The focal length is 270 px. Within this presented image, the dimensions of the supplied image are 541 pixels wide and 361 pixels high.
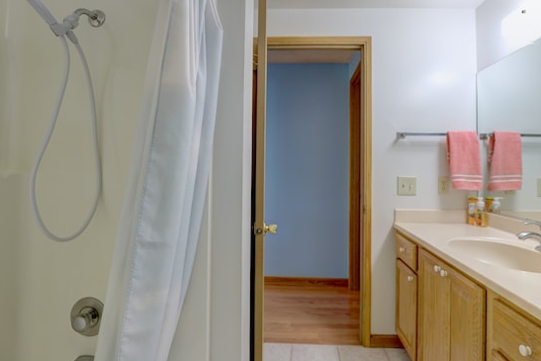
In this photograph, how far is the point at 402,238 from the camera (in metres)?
1.77

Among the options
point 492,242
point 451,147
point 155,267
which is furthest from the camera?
point 451,147

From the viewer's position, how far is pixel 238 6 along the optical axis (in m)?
0.84

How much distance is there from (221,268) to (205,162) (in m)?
0.34

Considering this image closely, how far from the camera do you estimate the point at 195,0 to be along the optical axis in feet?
2.27

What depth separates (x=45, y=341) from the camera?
3.06 feet

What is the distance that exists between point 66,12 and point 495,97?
7.42ft

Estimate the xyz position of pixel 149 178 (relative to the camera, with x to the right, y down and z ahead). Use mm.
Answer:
(-293, -7, 680)

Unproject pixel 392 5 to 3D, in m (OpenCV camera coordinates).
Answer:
(0.88, -1.27, 1.84)

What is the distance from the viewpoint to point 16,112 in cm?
93

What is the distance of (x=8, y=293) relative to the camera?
0.93 m

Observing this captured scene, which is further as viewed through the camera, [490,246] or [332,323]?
[332,323]

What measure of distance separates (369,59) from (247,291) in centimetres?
177

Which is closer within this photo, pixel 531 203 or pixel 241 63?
pixel 241 63

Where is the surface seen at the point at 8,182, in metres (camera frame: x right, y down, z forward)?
(-0.84, 0.00, 0.93)

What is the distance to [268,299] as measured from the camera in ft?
8.74

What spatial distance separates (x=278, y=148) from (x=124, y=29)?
7.22 ft

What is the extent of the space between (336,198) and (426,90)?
143 centimetres

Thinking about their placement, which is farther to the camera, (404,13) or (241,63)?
(404,13)

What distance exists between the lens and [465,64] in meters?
1.83

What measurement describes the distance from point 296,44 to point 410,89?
907 millimetres

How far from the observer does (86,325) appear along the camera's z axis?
88cm

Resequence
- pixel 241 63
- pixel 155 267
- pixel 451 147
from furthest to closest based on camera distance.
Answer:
1. pixel 451 147
2. pixel 241 63
3. pixel 155 267
